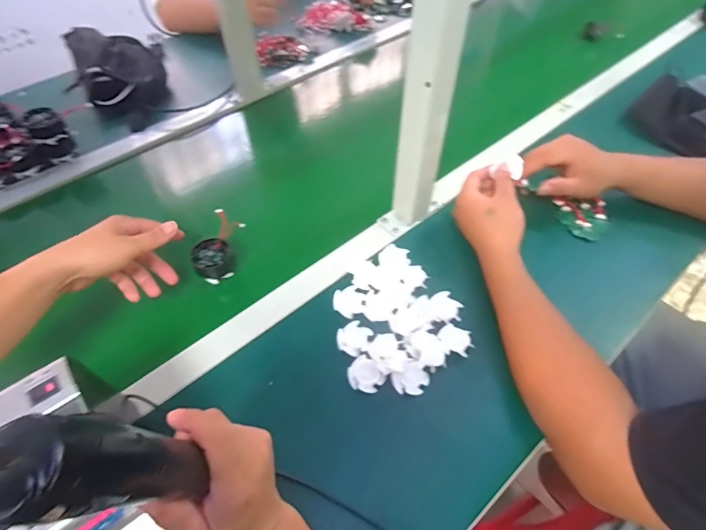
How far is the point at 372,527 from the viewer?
0.395m

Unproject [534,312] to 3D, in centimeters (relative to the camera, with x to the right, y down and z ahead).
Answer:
(20.3, 5.3, 46.8)

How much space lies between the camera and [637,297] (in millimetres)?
548

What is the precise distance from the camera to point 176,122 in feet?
2.493

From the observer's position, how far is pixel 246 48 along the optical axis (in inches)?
30.14

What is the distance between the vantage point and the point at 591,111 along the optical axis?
30.47 inches

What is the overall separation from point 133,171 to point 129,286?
1.112 ft

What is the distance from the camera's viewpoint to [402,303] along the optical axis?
0.521 meters

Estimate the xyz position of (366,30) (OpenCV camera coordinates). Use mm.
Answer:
(32, -554, 985)

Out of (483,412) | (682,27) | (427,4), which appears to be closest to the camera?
(427,4)

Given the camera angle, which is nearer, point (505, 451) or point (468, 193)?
point (505, 451)

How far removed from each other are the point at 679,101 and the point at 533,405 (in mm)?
663

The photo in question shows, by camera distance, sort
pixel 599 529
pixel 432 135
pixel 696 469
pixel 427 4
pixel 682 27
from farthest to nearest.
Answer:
1. pixel 682 27
2. pixel 599 529
3. pixel 432 135
4. pixel 427 4
5. pixel 696 469

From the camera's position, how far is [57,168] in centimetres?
68.0

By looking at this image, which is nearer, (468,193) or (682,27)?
(468,193)

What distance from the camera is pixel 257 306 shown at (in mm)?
531

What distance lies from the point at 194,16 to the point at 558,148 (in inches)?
33.52

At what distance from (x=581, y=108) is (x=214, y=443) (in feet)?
2.749

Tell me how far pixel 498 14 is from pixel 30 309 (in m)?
1.322

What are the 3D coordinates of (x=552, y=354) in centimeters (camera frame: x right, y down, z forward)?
(20.6, 9.2, 43.0)

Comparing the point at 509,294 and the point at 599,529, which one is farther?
the point at 599,529

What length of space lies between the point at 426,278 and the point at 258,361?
23.4 centimetres

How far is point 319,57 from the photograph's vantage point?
2.935 ft
